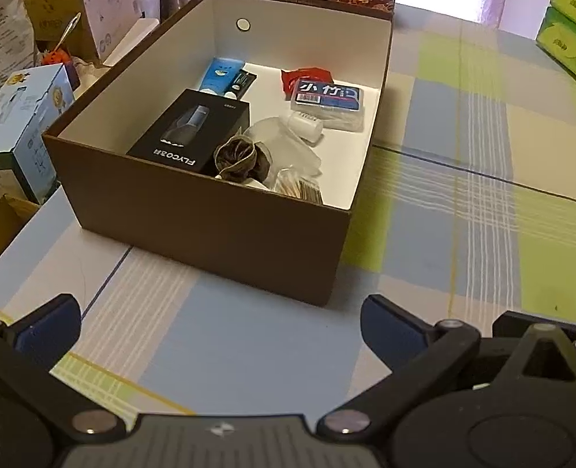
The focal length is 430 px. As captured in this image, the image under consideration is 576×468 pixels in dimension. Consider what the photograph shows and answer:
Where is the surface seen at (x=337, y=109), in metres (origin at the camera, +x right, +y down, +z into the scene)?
(0.061, -0.145, 0.494)

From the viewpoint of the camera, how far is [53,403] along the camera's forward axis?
0.199ft

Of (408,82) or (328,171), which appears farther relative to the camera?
(408,82)

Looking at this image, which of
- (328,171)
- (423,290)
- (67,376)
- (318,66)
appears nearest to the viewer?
(67,376)

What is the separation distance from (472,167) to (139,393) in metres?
0.435

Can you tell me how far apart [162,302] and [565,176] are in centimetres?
52.5

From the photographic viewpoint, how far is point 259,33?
0.546 meters

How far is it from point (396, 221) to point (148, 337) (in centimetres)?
26.3

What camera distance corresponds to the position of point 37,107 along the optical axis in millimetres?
636

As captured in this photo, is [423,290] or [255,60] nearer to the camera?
[423,290]

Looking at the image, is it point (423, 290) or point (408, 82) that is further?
point (408, 82)

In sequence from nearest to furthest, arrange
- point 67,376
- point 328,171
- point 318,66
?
point 67,376 < point 328,171 < point 318,66

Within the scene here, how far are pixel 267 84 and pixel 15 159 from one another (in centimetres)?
41.4

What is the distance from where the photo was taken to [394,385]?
2.93 inches

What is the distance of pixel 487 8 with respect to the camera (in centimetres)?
134.3

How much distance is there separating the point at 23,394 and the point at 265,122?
0.430 m

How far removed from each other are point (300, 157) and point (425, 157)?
0.516ft

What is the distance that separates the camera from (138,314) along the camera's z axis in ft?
1.136

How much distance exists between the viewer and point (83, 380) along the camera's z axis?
1.018ft

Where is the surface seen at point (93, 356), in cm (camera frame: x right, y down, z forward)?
(-15.7, 10.5, 32.1)

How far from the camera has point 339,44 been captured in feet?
1.730

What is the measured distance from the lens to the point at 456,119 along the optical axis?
1.800 feet

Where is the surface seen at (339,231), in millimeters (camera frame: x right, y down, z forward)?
(34, -2, 284)
